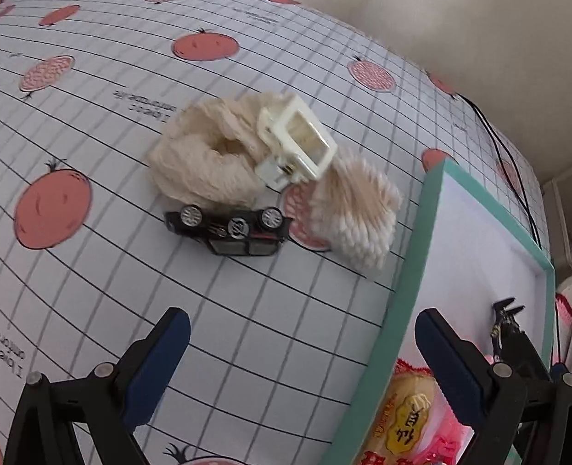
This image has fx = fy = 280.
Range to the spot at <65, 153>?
0.163 metres
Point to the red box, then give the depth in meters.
Can't see any red box
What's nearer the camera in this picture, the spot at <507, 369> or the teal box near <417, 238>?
The spot at <507, 369>
